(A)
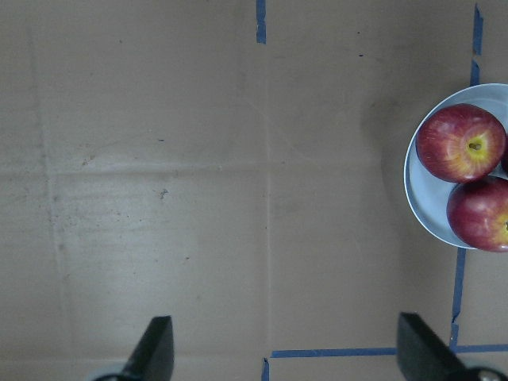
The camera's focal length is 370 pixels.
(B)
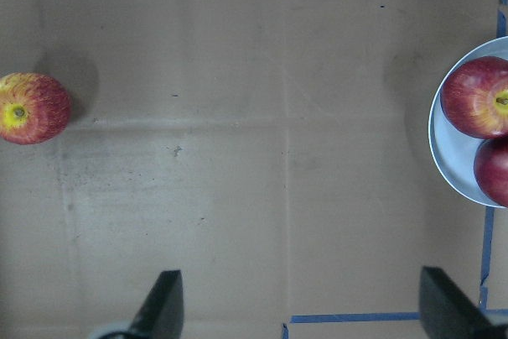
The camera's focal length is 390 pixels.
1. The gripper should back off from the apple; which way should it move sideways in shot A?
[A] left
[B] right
[A]
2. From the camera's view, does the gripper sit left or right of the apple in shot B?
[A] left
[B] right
[B]
